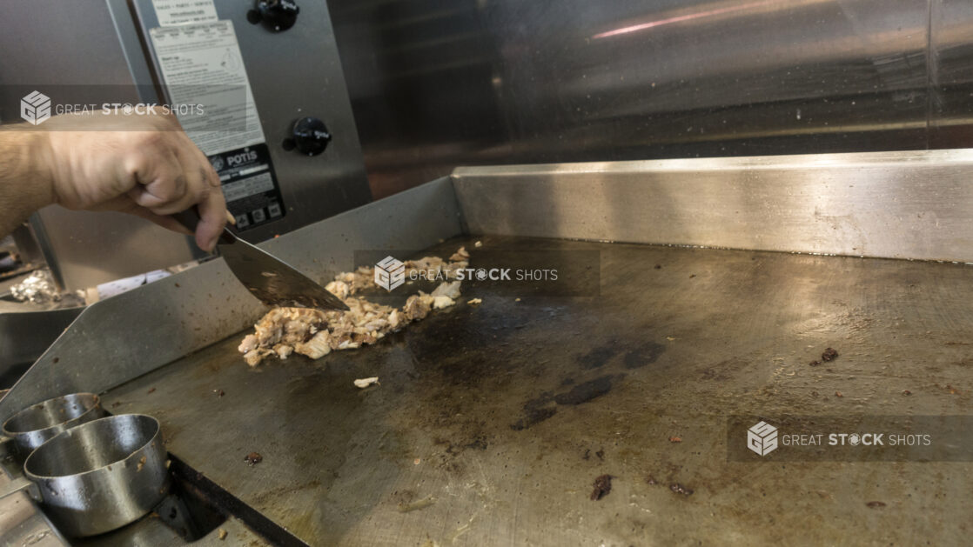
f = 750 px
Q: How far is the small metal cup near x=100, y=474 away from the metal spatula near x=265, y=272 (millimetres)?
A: I'd say 229 millimetres.
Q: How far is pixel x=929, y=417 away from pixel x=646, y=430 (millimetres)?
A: I'd say 160 millimetres.
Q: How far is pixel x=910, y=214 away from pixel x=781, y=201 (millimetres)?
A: I'd say 104 millimetres.
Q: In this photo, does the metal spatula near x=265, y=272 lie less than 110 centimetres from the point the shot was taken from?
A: Yes
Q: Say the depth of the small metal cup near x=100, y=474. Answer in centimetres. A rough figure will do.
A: That's 45 centimetres.
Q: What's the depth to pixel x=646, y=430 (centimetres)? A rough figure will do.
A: I'd estimate 46 centimetres.
